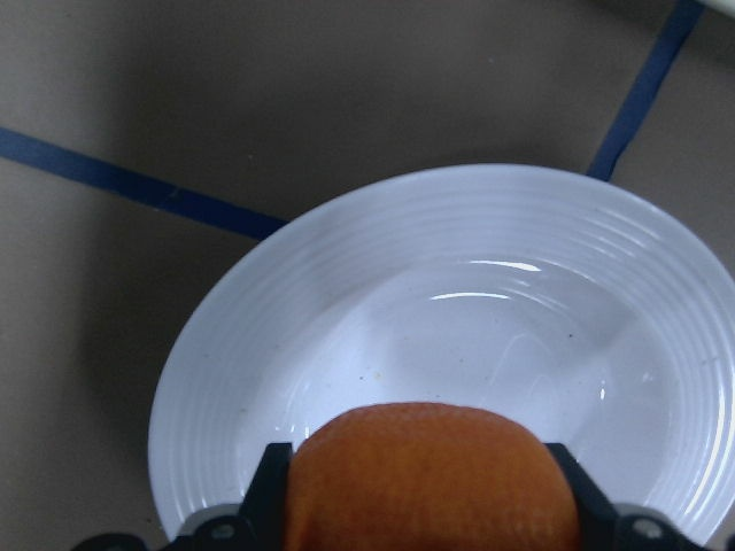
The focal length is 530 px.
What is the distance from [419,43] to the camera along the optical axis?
0.169m

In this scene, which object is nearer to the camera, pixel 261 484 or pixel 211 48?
pixel 261 484

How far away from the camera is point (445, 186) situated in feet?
0.502

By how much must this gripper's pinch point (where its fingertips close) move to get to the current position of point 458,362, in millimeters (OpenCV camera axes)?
(21, -25, 43)

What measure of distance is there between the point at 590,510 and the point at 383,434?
0.053 m

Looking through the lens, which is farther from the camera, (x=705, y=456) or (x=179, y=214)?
(x=705, y=456)

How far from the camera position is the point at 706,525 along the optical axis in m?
0.210

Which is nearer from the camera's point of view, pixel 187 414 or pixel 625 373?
pixel 187 414

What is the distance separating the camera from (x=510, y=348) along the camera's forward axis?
0.202 metres

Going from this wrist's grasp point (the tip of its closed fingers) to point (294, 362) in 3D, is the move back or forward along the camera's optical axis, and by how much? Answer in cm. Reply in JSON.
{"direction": "forward", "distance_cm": 2.9}

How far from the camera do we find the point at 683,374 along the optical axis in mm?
188

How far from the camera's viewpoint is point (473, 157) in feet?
0.601

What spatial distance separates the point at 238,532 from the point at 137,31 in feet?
0.474

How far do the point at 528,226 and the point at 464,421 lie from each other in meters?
0.062

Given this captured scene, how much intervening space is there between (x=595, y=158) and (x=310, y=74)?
0.335ft

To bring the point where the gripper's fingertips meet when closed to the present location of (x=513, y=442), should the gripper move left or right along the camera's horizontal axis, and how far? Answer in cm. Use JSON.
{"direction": "right", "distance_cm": 2.5}

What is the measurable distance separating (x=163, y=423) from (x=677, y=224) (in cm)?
17.6

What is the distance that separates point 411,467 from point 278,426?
7.7 cm

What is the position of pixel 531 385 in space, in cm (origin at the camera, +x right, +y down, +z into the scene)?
(6.3, 4.2, 21.0)

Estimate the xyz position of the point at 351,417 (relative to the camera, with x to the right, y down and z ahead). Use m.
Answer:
(-0.005, 0.040, 0.152)

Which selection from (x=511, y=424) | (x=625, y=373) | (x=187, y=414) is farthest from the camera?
(x=625, y=373)

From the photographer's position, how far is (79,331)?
194 millimetres

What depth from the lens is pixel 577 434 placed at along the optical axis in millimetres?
218

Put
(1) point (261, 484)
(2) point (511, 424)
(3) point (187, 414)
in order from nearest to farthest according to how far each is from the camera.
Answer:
1. (1) point (261, 484)
2. (2) point (511, 424)
3. (3) point (187, 414)

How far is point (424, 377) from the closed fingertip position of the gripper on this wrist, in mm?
49

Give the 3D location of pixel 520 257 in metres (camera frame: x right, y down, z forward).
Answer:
(0.049, -0.006, 0.172)

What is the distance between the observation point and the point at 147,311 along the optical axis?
0.194 metres
